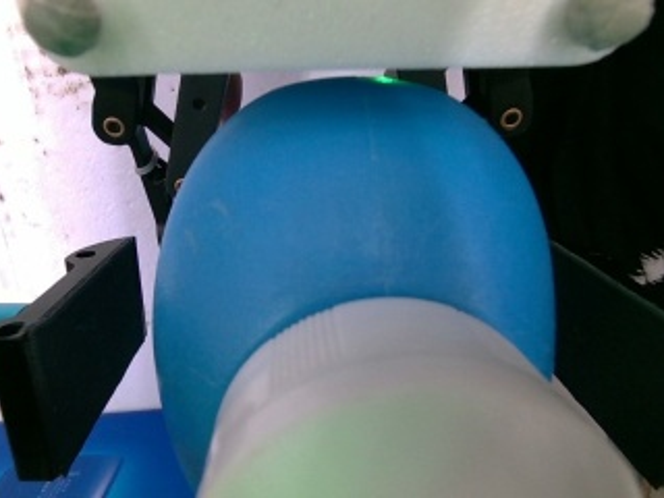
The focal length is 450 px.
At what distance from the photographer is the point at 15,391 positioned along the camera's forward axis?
2.51 inches

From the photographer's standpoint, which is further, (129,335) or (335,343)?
(129,335)

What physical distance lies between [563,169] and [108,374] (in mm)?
370

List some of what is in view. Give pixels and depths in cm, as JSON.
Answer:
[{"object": "bottle", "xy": [351, 227], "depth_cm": 6.6}]

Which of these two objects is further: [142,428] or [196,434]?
[142,428]

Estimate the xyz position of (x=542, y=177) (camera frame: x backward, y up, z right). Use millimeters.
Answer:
(-371, 57, 166)

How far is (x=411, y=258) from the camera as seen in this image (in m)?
0.066

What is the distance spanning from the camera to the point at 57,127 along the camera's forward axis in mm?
244

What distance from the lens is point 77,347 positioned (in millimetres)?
75

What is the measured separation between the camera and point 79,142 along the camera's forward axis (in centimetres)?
24.8

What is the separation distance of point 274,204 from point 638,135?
368mm

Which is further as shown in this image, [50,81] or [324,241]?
[50,81]

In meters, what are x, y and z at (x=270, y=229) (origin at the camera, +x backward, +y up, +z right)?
(-0.066, 0.003, -0.009)

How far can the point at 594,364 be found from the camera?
0.290 feet

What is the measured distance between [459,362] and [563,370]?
0.183ft

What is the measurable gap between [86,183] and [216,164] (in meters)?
0.224

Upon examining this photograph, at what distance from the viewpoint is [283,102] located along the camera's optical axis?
0.243 feet

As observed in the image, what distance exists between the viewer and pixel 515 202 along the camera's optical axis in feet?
0.244
